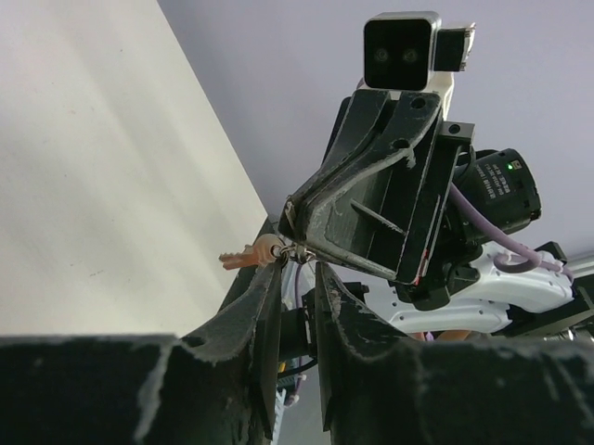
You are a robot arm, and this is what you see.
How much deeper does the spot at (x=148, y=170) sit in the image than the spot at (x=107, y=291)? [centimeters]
about 10.1 centimetres
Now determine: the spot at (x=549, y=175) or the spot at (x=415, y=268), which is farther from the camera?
the spot at (x=549, y=175)
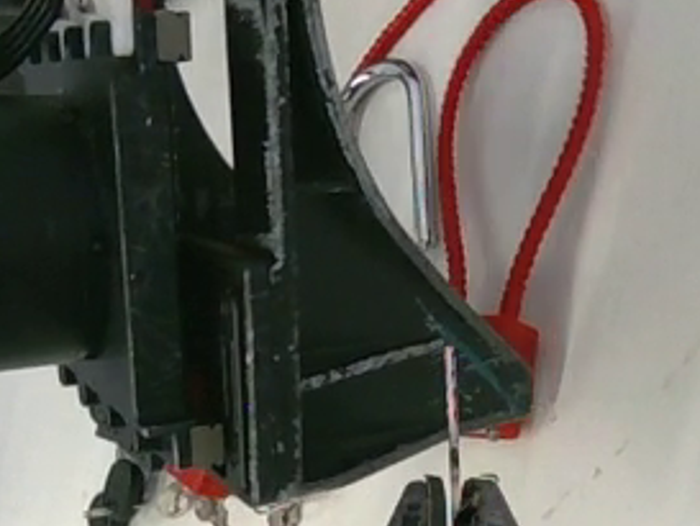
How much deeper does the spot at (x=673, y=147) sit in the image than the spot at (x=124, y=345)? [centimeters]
about 5.2 centimetres
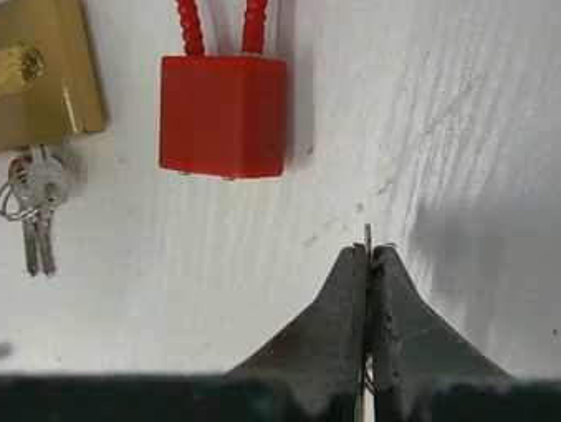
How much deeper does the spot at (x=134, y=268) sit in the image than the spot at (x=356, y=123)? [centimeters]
about 5.6 centimetres
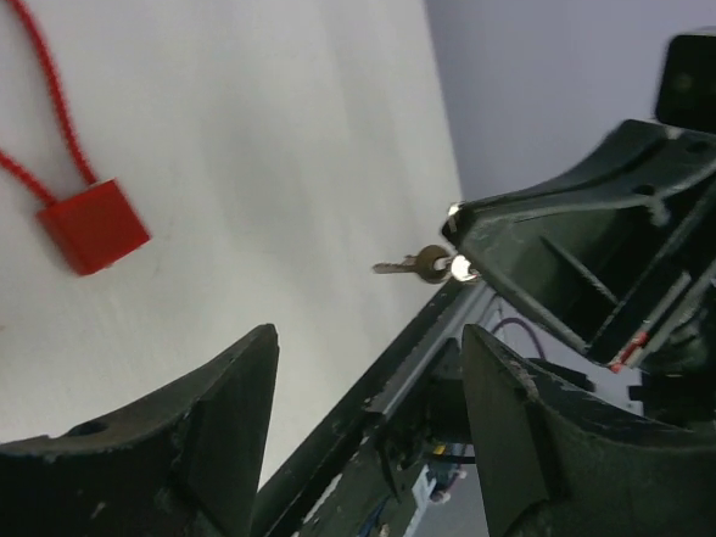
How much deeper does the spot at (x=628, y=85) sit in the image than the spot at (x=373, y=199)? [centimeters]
about 11.8 centimetres
